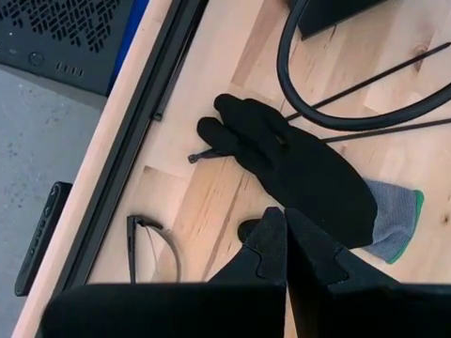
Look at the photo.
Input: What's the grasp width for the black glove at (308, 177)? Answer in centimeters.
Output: roughly 7.2 cm
